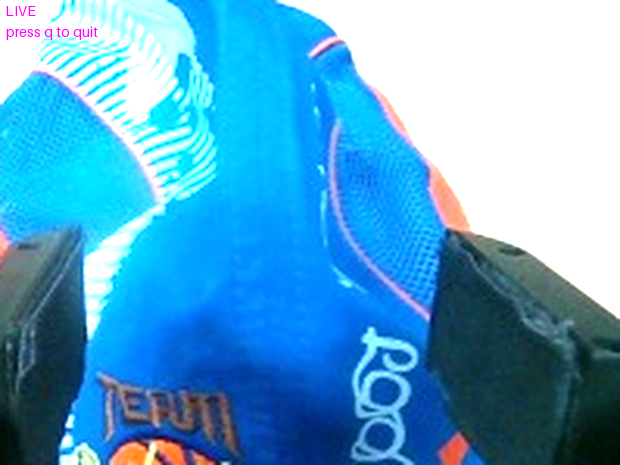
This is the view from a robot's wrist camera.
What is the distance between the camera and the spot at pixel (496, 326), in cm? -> 8.7 centimetres.
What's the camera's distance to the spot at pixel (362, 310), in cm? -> 12.4 centimetres.
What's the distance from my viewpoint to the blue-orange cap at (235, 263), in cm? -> 11.8 centimetres.
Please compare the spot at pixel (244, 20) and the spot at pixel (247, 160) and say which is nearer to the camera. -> The spot at pixel (247, 160).
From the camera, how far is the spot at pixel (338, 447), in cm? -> 12.8 centimetres.
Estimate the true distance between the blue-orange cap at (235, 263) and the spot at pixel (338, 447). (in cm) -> 4.0 centimetres.
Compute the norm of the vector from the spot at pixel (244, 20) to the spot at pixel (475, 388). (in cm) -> 9.5 centimetres.
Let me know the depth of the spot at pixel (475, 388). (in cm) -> 9.1 centimetres.
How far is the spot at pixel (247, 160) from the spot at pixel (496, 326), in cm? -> 5.8 centimetres.
